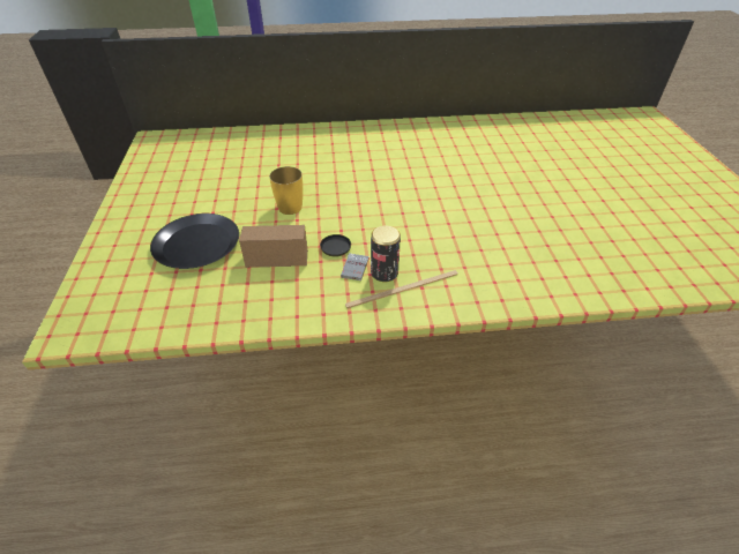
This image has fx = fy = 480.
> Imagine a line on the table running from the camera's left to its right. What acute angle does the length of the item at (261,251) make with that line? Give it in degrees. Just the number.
2
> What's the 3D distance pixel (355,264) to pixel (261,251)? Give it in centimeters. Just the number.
22.3
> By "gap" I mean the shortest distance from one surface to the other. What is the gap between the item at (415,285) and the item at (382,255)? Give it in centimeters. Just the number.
2.6
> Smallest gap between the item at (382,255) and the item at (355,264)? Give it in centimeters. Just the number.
1.5
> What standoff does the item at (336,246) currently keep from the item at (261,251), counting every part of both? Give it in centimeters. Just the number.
3.1
